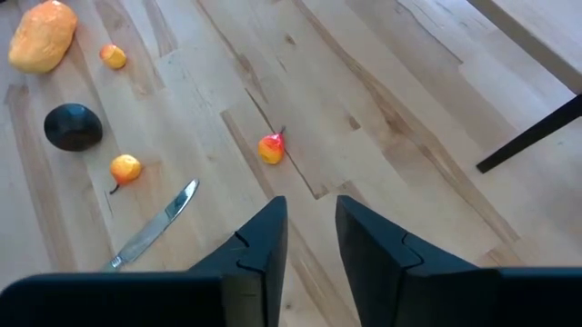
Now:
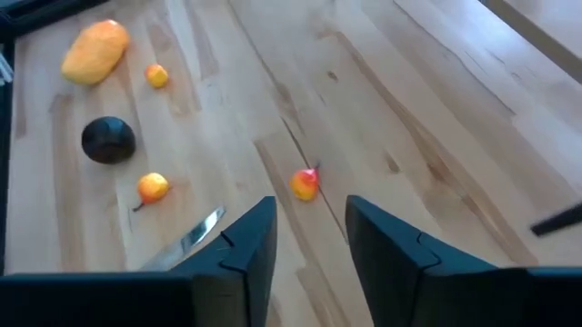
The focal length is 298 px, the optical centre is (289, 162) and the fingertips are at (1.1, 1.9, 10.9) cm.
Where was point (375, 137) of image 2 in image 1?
[335, 98]
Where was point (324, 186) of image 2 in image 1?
[290, 148]
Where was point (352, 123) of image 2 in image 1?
[312, 85]
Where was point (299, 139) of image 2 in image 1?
[263, 107]
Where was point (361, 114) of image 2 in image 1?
[320, 77]
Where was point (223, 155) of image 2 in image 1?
[191, 131]
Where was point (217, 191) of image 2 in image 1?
[190, 165]
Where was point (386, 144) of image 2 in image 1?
[346, 104]
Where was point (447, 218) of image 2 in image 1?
[406, 167]
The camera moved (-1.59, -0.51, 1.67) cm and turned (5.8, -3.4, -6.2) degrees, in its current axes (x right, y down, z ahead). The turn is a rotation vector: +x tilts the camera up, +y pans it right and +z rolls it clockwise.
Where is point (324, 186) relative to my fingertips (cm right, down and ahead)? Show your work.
Same point in image 1: (290, 148)
Lens distortion: small
Corrected for the turn = (290, 148) rotated by (-5.8, 3.4, 6.2) degrees = (308, 179)
Parallax in x = 308 - 324 = -16 px
Pixels from centre = 308 - 289 = 19 px
Depth = (focal length × move right - pixels from centre × move ahead) / parallax = (298 × (-1.59) - 19 × 1.67) / (-16) = (-473.82 - 31.73) / (-16) = -505.55 / (-16) = 31.6 cm
Right of the camera = (x - centre x) × depth / focal length = (324 - 289) × 31.6 / 298 = 3.7 cm
Down from the camera = (y - centre y) × depth / focal length = (186 - 162) × 31.6 / 298 = 2.5 cm
Offset = (right, down, depth) - fingertips = (3.7, 2.5, 31.6) - (1.1, 1.9, 10.9) = (2.6, 0.6, 20.7) cm
Between the fingers? no
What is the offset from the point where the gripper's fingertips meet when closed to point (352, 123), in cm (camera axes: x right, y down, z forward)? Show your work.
Same point in image 1: (312, 85)
Lens distortion: small
Corrected for the turn = (312, 85) rotated by (-5.8, 3.4, 6.2) degrees = (336, 120)
Parallax in x = 336 - 352 = -16 px
Pixels from centre = 336 - 289 = 47 px
Depth = (focal length × move right - pixels from centre × move ahead) / parallax = (298 × (-1.59) - 47 × 1.67) / (-16) = (-473.82 - 78.49) / (-16) = -552.31 / (-16) = 34.5 cm
Right of the camera = (x - centre x) × depth / focal length = (352 - 289) × 34.5 / 298 = 7.3 cm
Down from the camera = (y - centre y) × depth / focal length = (123 - 162) × 34.5 / 298 = -4.5 cm
Offset = (right, down, depth) - fingertips = (7.3, -4.5, 34.5) - (1.1, 1.9, 10.9) = (6.2, -6.4, 23.6) cm
Between the fingers? no
